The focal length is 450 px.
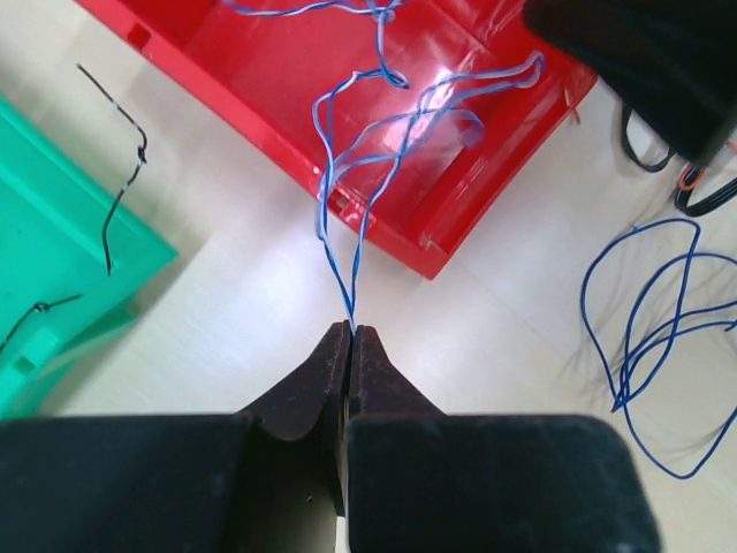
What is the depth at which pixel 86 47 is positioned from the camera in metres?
0.23

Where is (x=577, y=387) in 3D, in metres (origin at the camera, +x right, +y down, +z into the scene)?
(0.118, 0.060, 0.256)

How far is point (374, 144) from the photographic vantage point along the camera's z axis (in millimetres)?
233

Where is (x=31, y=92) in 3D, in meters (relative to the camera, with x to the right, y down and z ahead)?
(-0.173, -0.097, 0.227)

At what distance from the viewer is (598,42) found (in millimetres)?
135

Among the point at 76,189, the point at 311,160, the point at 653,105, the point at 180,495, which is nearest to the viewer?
the point at 180,495

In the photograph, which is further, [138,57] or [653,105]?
[138,57]

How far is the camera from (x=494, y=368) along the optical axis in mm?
254

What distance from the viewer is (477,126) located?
0.23 m

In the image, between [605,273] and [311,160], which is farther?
[605,273]

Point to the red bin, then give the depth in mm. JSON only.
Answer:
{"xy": [230, 69], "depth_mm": 226}

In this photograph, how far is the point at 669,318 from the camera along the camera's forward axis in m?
0.25

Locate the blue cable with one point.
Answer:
[347, 294]

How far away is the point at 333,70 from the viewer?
0.23 m

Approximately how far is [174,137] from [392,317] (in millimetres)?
148

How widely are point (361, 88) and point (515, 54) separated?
0.08 metres

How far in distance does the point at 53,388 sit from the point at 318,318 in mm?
155

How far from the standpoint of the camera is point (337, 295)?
24.6cm

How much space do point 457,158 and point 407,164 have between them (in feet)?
0.09
